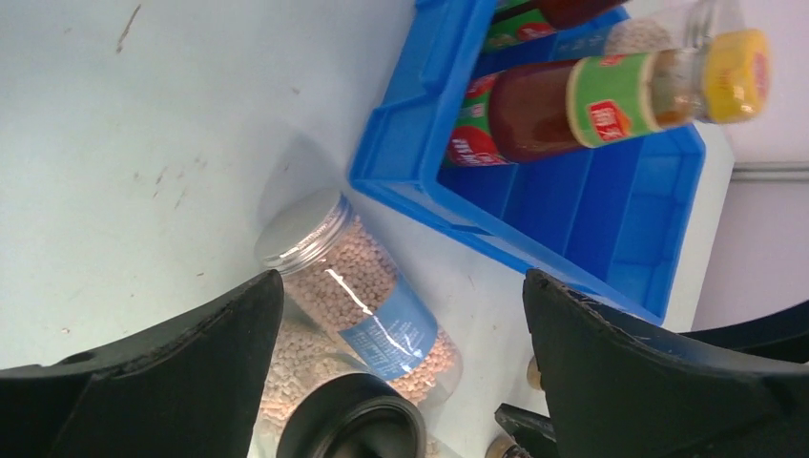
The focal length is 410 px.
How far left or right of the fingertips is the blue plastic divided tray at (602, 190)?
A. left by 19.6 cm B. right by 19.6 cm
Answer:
B.
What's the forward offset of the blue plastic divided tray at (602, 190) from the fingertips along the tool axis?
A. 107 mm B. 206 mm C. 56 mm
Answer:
B.
